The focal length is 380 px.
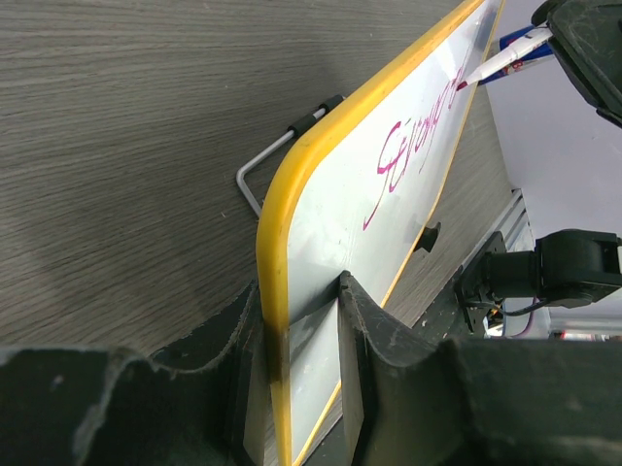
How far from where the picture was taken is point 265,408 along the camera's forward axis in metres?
0.110

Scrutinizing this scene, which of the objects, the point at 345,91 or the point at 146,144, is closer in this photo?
the point at 146,144

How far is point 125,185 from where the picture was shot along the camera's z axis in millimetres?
191

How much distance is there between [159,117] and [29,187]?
76mm

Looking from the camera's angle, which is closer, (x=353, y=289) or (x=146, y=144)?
(x=353, y=289)

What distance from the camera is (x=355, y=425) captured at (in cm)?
8.2

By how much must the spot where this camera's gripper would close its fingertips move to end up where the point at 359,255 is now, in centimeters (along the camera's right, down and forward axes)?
(2.2, -1.0, 0.2)

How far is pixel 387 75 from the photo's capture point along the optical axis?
0.112 m

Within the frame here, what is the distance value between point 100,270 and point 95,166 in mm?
50

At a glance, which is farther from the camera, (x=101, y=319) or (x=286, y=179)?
(x=101, y=319)

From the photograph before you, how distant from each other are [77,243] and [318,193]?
13.5cm

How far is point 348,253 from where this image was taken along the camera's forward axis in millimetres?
136

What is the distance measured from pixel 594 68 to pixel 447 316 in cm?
29.6

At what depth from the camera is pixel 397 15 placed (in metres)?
0.452

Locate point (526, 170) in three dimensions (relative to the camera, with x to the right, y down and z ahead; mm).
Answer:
(408, -123, 719)

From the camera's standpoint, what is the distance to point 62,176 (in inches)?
6.74

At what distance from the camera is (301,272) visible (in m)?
0.103

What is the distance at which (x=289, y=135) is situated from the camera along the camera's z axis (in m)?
0.283

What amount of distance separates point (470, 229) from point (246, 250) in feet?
1.298

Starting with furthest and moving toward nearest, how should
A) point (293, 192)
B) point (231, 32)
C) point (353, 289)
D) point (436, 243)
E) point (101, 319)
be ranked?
1. point (436, 243)
2. point (231, 32)
3. point (101, 319)
4. point (353, 289)
5. point (293, 192)

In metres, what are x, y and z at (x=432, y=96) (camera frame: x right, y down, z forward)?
(0.054, -0.062, 0.171)

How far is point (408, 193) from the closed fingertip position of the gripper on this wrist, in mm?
88

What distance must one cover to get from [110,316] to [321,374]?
102mm

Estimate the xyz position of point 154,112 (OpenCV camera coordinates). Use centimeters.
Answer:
(-8.6, -6.7, 20.8)

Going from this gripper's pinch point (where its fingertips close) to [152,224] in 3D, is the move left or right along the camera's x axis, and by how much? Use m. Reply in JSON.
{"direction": "left", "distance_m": 0.080}

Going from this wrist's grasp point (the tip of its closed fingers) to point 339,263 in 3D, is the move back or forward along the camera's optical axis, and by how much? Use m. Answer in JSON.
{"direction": "back", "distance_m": 0.019}

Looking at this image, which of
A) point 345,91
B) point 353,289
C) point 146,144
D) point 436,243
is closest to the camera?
point 353,289
